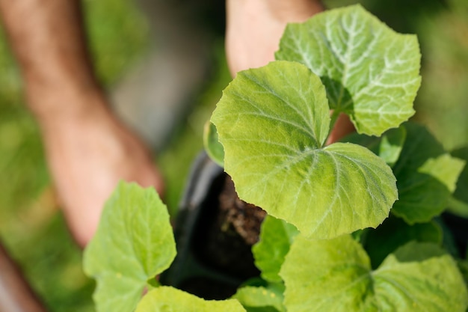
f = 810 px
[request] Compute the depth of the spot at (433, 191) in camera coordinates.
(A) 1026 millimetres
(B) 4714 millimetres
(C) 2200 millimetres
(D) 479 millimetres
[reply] D
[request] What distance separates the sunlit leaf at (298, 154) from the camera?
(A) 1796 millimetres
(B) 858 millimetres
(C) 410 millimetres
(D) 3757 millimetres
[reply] C
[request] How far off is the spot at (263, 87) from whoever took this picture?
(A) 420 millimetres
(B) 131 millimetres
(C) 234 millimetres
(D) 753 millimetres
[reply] A
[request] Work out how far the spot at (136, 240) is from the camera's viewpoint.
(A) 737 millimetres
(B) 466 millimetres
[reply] B
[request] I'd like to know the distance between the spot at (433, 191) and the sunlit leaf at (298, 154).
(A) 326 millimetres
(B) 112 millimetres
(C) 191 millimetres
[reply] B
